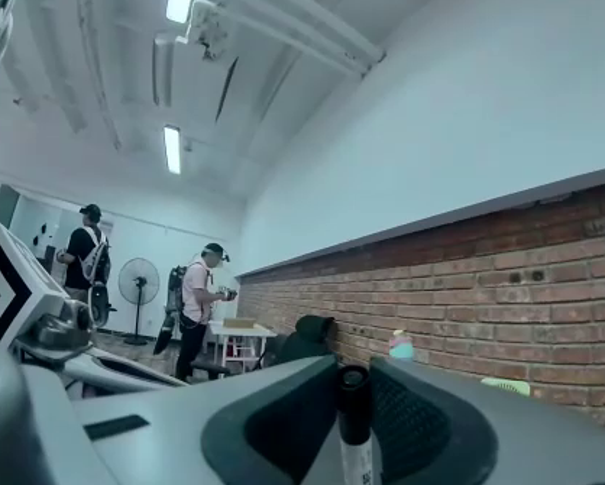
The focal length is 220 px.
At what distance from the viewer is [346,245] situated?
1.232 m

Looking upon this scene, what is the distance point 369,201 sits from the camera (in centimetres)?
105.9

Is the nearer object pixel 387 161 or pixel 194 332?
pixel 387 161

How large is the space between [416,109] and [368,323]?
112.4 centimetres

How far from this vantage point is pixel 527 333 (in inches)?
15.49

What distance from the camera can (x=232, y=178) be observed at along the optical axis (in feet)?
14.636

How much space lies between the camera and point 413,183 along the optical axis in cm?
81.3

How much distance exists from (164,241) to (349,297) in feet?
14.015

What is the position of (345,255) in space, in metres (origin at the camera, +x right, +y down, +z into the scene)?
(0.274, 0.084, 1.401)

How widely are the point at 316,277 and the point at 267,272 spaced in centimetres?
141.6

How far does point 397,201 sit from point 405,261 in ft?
0.914

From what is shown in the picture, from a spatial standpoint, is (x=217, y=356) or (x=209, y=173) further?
(x=209, y=173)

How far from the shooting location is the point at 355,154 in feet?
4.293

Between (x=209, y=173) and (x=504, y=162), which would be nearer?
(x=504, y=162)

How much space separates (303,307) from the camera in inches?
70.65

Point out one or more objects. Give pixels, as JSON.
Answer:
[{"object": "marker", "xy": [355, 452]}]

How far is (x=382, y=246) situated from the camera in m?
1.090

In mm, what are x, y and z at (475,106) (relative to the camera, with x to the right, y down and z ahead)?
(614, -536, 582)
